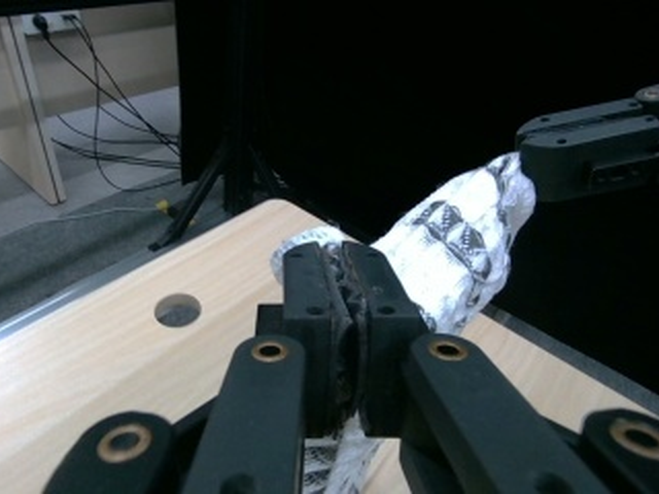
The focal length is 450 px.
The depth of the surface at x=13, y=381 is 37.7 cm.
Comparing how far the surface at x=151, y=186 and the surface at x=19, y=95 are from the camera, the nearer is the surface at x=19, y=95.
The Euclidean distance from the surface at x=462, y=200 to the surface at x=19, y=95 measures 156.8 cm.
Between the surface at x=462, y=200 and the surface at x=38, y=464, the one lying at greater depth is the surface at x=38, y=464.
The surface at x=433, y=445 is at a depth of 7.0 cm.
